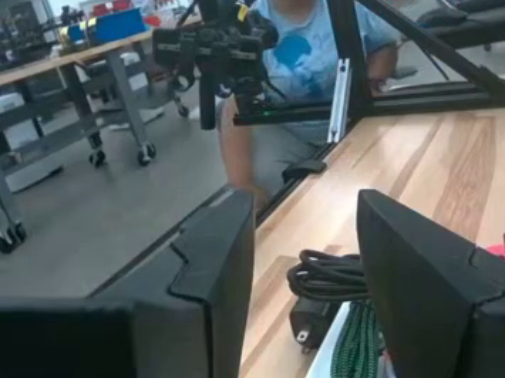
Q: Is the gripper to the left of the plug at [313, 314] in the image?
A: Yes
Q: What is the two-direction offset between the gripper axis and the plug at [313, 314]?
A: Shift 25 millimetres right and 185 millimetres down.
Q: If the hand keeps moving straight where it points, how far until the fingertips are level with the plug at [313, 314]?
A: 166 millimetres from the fingertips.
